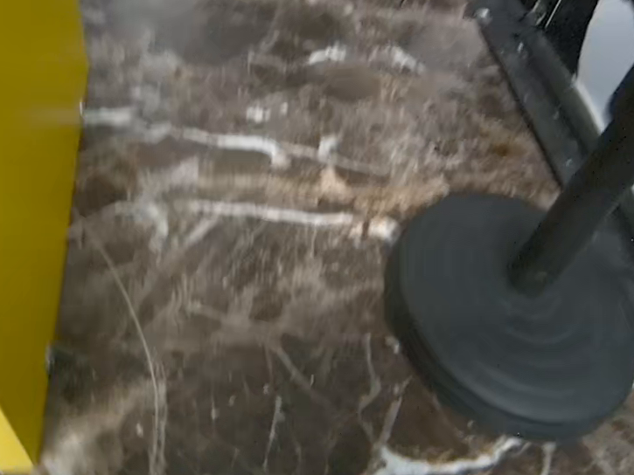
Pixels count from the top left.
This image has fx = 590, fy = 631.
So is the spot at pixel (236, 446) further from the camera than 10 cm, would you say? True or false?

true

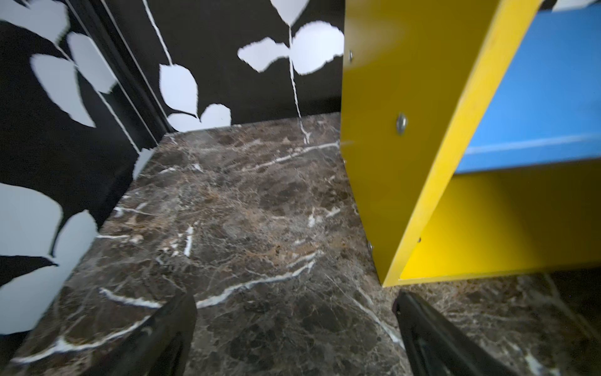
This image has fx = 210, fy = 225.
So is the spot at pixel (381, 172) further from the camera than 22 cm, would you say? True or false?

false

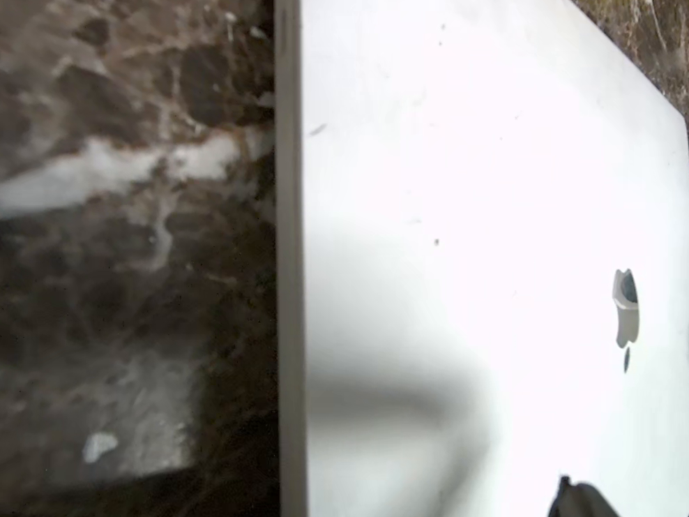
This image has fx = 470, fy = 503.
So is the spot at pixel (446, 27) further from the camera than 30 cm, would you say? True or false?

false

